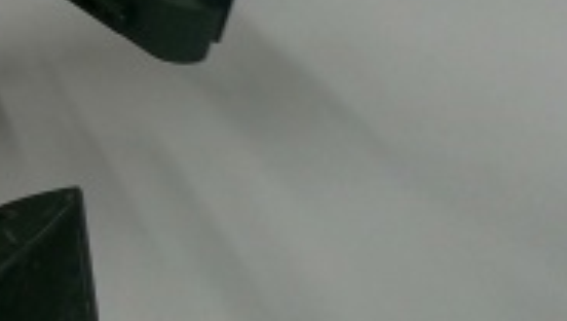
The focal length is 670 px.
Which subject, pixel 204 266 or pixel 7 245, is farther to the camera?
pixel 204 266

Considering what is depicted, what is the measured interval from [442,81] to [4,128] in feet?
0.529

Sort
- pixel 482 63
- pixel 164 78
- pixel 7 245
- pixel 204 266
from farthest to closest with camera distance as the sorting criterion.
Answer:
pixel 164 78 > pixel 482 63 > pixel 204 266 > pixel 7 245

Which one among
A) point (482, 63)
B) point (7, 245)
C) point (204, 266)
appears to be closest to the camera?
point (7, 245)

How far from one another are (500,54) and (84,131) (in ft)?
0.498

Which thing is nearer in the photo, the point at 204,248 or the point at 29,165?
the point at 204,248

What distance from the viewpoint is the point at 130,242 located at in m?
0.213

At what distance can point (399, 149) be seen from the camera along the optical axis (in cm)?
21.4

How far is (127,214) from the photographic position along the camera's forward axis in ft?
0.724

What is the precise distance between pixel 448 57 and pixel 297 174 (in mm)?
71

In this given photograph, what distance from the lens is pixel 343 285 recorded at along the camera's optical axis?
18.7 cm

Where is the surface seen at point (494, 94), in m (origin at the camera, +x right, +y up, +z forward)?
(0.072, 0.022, 0.221)

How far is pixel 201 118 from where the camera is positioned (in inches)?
9.54

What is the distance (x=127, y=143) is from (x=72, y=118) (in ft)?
0.093

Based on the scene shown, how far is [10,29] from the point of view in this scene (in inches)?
11.85

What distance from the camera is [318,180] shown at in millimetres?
213

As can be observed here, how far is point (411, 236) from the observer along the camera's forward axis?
192 millimetres

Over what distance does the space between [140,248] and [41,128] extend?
0.243 feet

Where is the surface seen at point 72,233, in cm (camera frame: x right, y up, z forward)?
(-2.5, -0.9, 8.3)

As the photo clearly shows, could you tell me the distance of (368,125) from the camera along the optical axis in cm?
22.3

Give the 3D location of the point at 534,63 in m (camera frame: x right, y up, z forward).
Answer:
(0.088, 0.034, 0.226)

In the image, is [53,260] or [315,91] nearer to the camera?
[53,260]

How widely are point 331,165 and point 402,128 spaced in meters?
0.027
